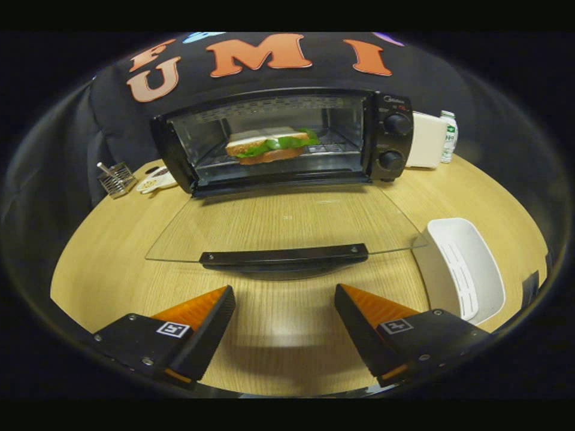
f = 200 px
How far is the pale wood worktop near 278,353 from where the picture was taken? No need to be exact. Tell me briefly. About 5 in from the camera.
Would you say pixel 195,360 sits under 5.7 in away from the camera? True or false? True
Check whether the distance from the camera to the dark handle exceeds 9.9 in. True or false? False
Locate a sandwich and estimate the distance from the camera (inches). 272,145, 11 in
